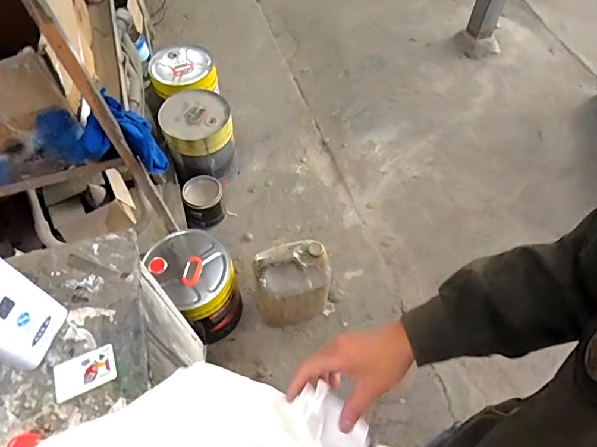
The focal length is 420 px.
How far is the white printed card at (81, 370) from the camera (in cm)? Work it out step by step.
Edges: (54, 386), (114, 359)
Physical size ≈ 9.9 cm
Apparent size = √((114 - 54)² + (386 - 359)²) = 66 px
Depth = focal length · physical size / apparent size = 420 · 9.9 / 66 = 63.0 cm
